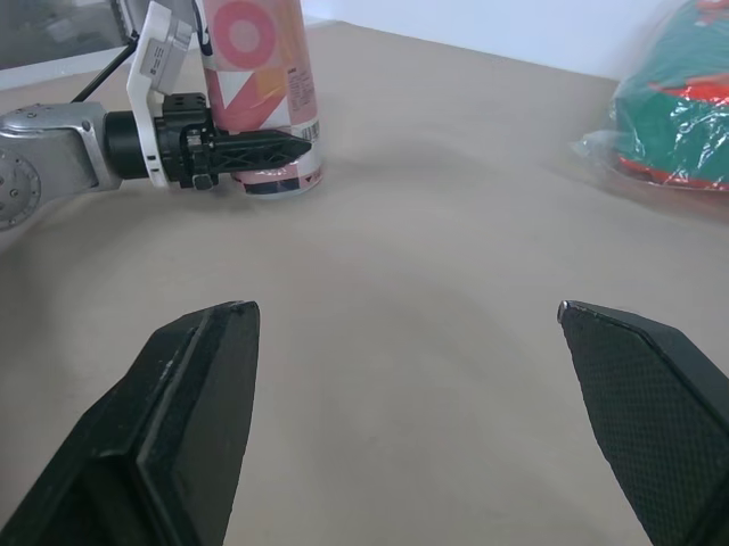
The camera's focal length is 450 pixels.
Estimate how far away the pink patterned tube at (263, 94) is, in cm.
31.3
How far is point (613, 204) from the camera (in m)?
0.32
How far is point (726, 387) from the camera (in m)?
0.06
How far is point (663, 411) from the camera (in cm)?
6.7
